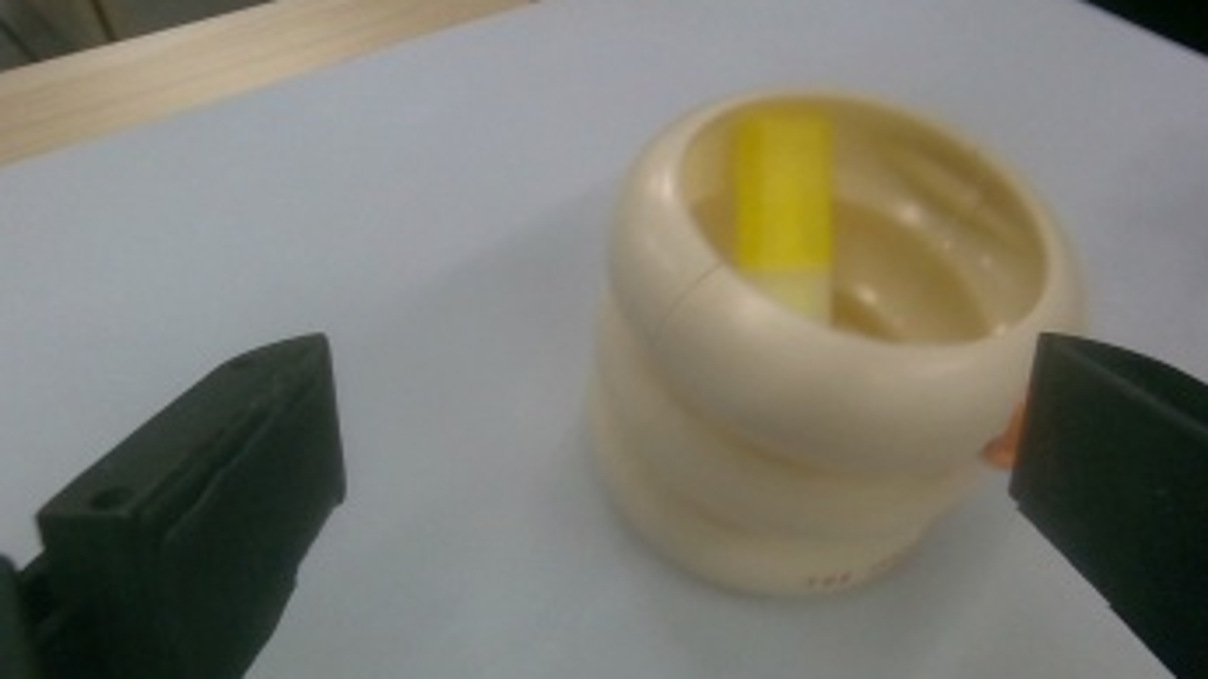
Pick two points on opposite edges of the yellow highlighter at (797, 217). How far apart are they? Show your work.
Physical size ≈ 2.4 cm
Opposite edges: (737, 217), (831, 217)
Apparent size = 831 - 737 = 94 px
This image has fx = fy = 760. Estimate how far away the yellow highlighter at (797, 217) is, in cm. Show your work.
Distance from the camera = focal length * physical size / apparent size = 760 * 2.4 / 94 = 19.4 cm
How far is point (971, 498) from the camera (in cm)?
23.0
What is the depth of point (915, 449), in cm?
13.9
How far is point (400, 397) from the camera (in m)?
0.23
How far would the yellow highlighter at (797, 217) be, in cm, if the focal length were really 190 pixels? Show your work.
Distance from the camera = focal length * physical size / apparent size = 190 * 2.4 / 94 = 4.9 cm
